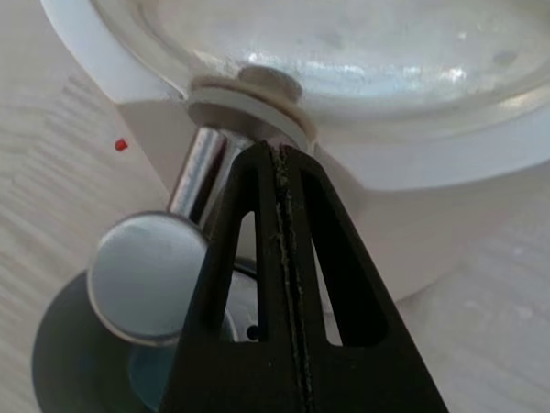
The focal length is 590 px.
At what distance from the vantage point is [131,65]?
0.139 metres

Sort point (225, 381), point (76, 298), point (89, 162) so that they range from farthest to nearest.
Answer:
1. point (89, 162)
2. point (76, 298)
3. point (225, 381)

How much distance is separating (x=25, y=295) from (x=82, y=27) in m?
0.273

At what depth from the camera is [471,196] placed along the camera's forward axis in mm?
152

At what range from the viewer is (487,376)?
345mm

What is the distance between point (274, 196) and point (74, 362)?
145 millimetres

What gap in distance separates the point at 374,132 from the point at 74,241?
0.933 ft

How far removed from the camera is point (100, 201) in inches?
15.16

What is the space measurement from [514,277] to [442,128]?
0.800 feet

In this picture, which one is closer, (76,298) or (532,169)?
(532,169)

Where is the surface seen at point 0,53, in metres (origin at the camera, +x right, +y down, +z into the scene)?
(-0.208, -0.116, 0.424)

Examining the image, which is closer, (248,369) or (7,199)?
(248,369)

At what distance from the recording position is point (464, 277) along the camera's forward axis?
0.362 meters

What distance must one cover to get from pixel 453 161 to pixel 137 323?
0.273ft

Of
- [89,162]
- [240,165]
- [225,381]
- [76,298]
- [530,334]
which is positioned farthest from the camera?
[89,162]

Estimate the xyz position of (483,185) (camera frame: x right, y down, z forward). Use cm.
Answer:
(5.0, -0.5, 14.6)

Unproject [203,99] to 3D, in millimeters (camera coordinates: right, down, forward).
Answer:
(-16, -23, 127)

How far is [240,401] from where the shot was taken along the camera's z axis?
0.242 ft

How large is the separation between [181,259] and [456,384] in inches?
11.15

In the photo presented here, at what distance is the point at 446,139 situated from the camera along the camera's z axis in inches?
5.69

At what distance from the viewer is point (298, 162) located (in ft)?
0.387

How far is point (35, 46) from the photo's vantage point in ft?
1.391

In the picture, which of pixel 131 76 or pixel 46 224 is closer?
pixel 131 76
